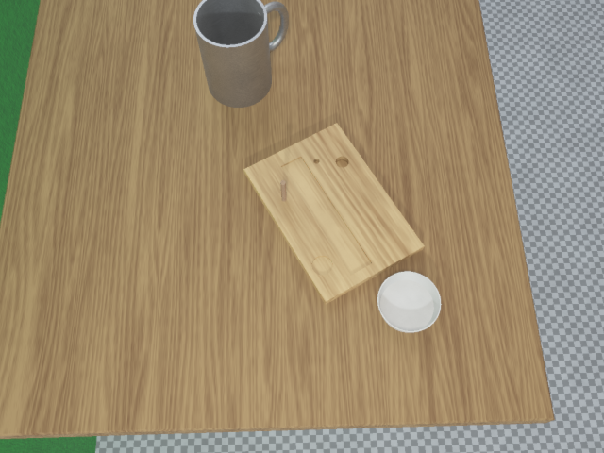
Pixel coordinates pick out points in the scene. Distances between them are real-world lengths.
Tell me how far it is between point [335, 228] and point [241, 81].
8 inches.
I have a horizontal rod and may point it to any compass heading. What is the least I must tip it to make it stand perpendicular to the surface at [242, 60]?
0 deg.
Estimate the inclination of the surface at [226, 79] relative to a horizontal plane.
90 deg.
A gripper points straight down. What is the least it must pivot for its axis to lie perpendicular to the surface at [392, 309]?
0 deg.
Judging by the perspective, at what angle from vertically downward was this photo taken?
24 deg.
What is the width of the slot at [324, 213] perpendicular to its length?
1 inch.
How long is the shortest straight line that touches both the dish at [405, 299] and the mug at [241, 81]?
11 inches.
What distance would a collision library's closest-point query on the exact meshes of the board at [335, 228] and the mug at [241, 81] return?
3 inches.
